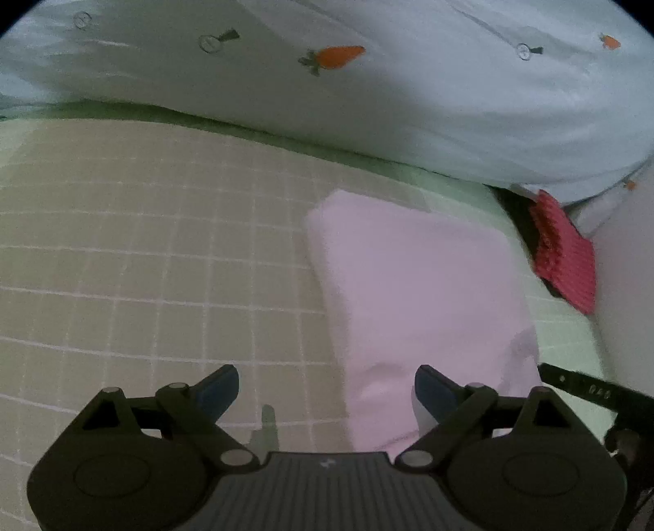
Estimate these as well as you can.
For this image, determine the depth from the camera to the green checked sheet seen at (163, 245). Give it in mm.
about 240 mm
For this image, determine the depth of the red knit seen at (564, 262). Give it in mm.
about 461 mm
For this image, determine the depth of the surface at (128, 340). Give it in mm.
about 188 mm
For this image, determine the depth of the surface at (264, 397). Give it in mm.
about 205 mm
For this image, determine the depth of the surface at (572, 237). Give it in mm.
about 505 mm
